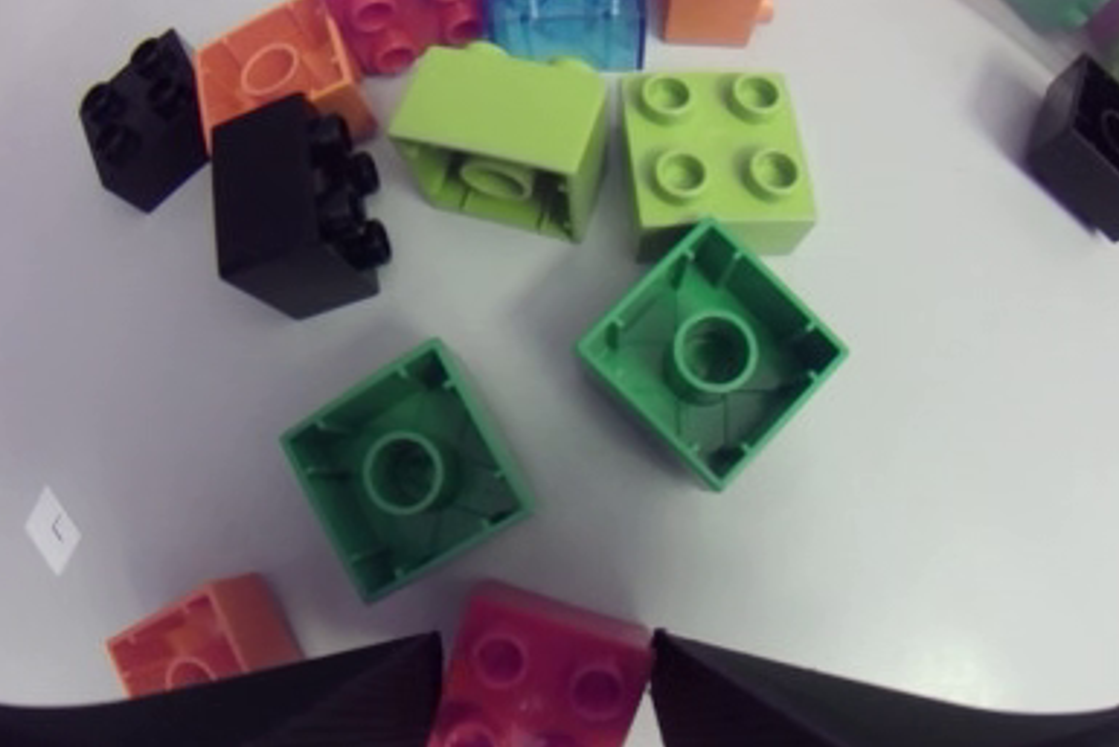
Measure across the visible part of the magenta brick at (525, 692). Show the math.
Actual size: about 3.1 cm
Endpoints: (445, 668), (628, 725)
Apparent size = sqrt((628 - 445)^2 + (725 - 668)^2) = 192 px
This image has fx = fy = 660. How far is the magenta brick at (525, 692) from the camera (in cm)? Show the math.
Depth = focal length * actual size / apparent size = 660 * 3.1 / 192 = 10.7 cm
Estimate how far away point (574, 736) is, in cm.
10.2
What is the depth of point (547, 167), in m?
0.092
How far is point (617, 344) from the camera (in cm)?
10.9
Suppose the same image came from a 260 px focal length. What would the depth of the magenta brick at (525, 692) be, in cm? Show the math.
Depth = focal length * actual size / apparent size = 260 * 3.1 / 192 = 4.2 cm
